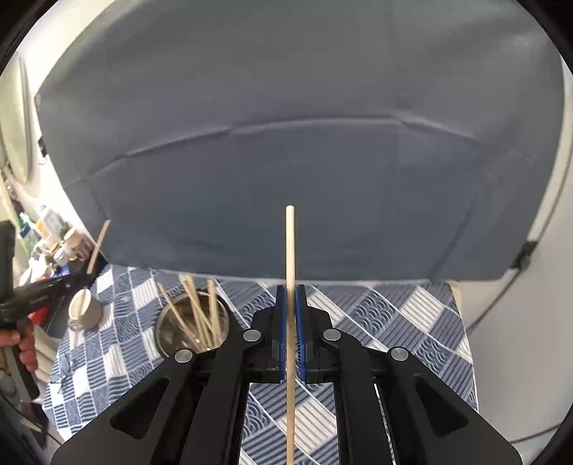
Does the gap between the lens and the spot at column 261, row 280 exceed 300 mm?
yes

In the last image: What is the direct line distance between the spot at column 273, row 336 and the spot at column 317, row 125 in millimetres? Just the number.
238

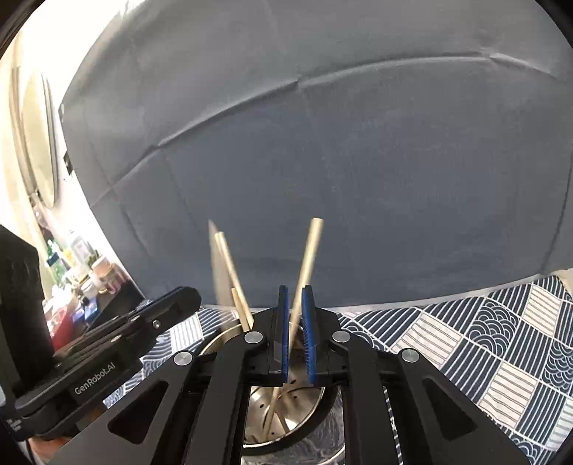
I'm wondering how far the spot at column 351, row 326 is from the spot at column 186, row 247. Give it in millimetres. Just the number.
295

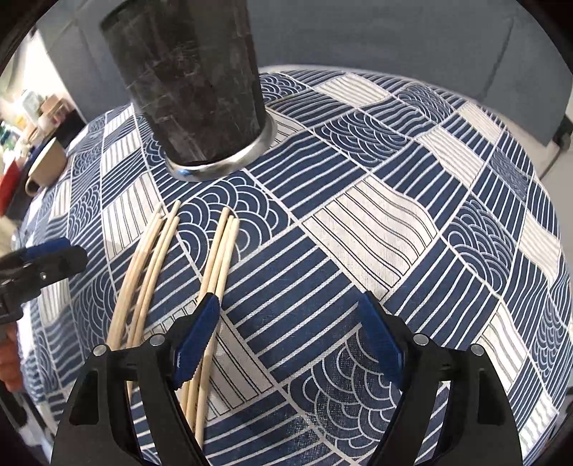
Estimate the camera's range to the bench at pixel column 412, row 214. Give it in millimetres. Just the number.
142

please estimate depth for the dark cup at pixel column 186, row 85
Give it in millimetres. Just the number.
102

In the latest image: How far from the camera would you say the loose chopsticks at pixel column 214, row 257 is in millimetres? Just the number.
139

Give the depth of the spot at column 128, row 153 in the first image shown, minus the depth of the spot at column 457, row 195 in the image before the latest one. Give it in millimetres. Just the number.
93

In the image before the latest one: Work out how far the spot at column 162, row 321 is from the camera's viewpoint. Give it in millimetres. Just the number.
115

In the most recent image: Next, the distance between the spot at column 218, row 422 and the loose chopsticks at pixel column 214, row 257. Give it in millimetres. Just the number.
107

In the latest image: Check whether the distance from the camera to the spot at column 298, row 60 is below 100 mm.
no

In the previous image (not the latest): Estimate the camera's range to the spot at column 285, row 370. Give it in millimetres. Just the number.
64

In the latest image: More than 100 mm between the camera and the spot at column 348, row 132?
yes

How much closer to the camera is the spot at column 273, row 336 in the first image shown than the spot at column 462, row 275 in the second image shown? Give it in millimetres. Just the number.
164

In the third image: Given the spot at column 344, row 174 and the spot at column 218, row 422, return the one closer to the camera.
spot at column 218, row 422

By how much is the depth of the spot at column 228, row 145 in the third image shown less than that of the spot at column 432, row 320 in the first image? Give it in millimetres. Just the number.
178

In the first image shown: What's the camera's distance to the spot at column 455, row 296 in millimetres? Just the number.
355

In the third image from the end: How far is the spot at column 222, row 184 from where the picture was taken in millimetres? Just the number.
312

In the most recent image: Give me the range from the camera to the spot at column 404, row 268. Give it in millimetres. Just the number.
126

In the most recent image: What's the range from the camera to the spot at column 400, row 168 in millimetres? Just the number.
164

